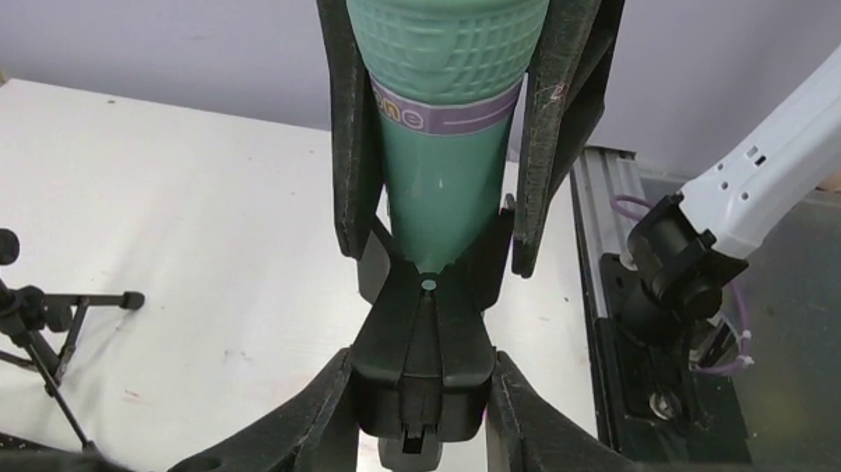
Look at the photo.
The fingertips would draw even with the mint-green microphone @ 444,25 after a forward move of 0.023 meters.
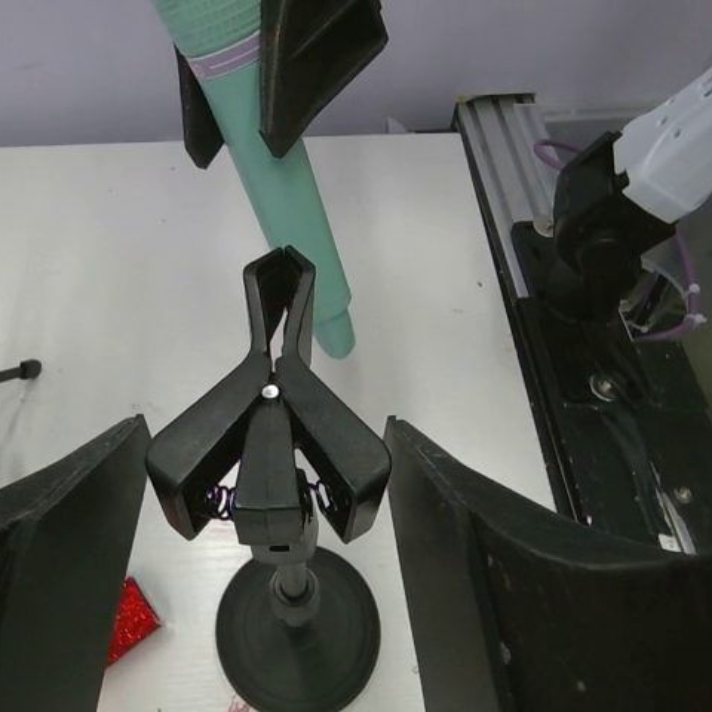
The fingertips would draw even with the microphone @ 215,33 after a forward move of 0.157 meters.
